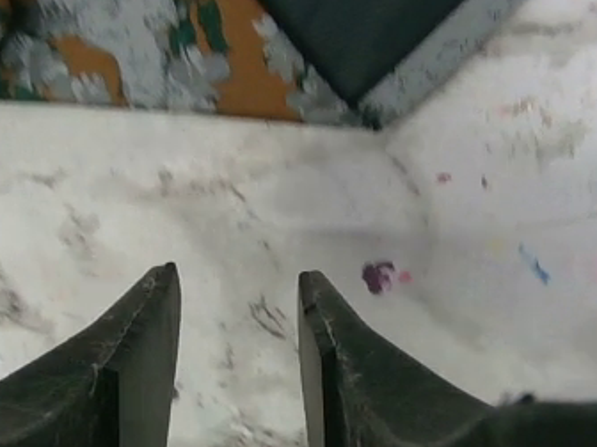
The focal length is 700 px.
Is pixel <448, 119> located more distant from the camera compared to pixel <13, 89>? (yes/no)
no

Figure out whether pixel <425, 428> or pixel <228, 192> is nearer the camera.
pixel <425, 428>

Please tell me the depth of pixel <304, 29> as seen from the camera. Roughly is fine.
approximately 6 inches

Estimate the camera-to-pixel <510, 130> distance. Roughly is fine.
approximately 6 inches

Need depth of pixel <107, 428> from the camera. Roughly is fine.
approximately 3 inches

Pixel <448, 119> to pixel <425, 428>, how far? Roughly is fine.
approximately 4 inches

